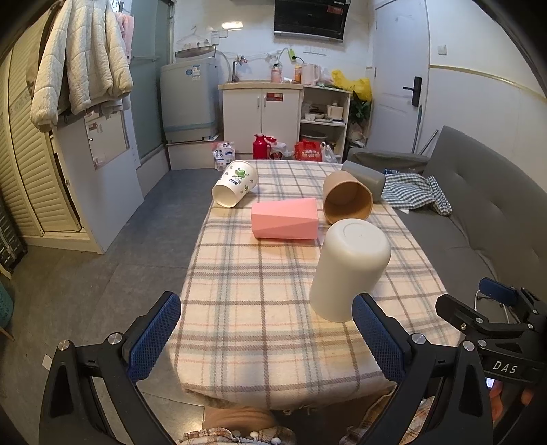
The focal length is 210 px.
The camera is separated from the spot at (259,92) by 156 centimetres.
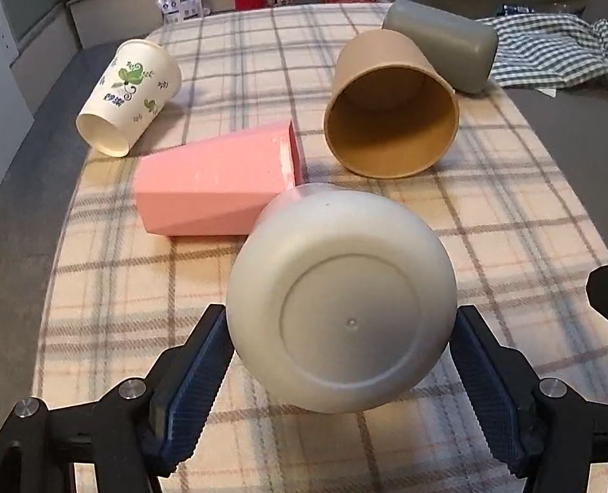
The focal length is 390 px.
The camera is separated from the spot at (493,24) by 77 centimetres.
